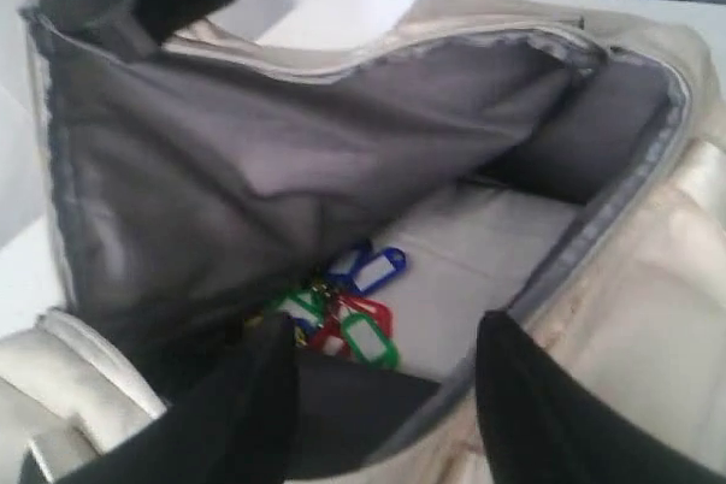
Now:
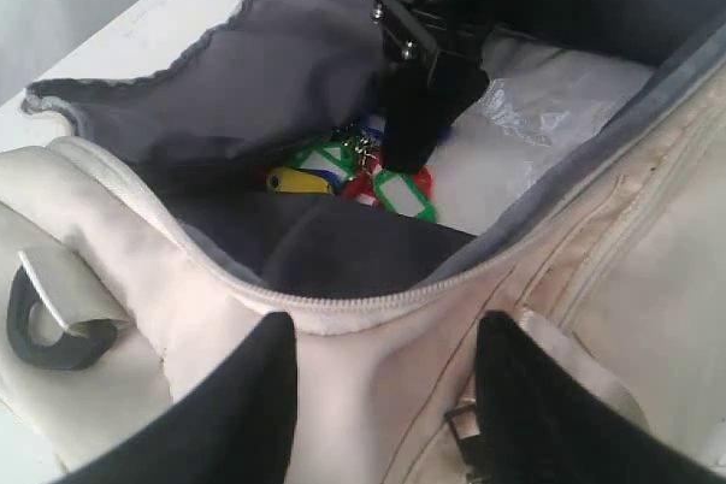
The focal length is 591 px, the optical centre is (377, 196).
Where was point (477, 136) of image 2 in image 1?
[432, 274]
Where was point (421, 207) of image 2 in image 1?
[384, 348]
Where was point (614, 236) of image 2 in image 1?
hidden
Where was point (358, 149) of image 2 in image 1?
[326, 294]
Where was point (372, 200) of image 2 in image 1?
[339, 342]
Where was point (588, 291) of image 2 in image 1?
hidden
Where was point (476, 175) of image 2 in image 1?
[433, 310]
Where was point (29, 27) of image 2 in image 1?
[14, 182]
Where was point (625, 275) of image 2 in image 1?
hidden
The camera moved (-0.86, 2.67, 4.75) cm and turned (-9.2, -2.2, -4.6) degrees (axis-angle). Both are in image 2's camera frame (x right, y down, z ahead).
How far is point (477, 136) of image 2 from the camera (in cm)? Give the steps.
In image 1: (432, 274)
Lens distortion: small
With the camera's turn undone = (432, 274) rotated by (9.2, 2.2, 4.6) degrees = (452, 184)
Parallax in y = 184 - 136 = 48 px
Pixels from centre = 184 - 196 = -12 px
Depth = (focal length × move down - pixels from centre × move ahead) / parallax = (591 × 2.67 - (-12) × 4.75) / 48 = (1577.97 - (-57)) / 48 = 1634.97 / 48 = 34.1 cm
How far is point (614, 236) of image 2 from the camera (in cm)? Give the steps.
In image 1: hidden, so can't triangulate
Depth ≈ 21.5 cm
